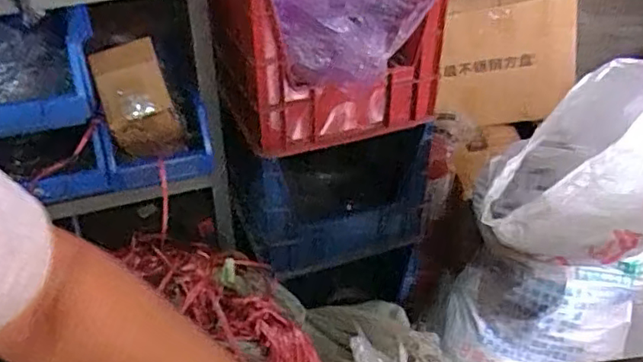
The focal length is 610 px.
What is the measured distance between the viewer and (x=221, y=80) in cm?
123.7

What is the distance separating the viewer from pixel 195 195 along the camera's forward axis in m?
1.39

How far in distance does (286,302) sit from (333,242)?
0.581ft

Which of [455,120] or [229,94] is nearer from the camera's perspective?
[229,94]

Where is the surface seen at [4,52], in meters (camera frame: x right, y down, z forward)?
(-0.622, -0.252, 1.161)

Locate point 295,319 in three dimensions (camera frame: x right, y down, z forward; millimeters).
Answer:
(-53, 284, 1263)

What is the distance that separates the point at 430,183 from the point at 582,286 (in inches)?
16.53

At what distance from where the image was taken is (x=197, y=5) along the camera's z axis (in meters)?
1.16

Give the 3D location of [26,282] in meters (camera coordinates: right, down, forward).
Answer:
(-0.164, 0.056, 0.332)

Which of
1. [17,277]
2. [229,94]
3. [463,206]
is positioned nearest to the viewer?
[17,277]

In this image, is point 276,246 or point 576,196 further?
point 276,246

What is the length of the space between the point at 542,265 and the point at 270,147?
0.61 m

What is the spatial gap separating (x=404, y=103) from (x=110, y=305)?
0.91m

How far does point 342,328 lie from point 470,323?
30.5 cm

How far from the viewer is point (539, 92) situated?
1741mm

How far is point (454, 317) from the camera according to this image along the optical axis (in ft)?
4.83

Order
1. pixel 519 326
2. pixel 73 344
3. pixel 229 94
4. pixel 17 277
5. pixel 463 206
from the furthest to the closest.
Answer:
pixel 463 206 → pixel 519 326 → pixel 229 94 → pixel 73 344 → pixel 17 277

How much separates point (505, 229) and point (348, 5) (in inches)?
19.52

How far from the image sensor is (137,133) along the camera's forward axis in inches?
44.11

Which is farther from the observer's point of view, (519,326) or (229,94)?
(519,326)

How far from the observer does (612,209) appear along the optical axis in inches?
44.38

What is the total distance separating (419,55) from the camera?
43.76 inches

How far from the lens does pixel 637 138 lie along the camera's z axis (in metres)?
1.09
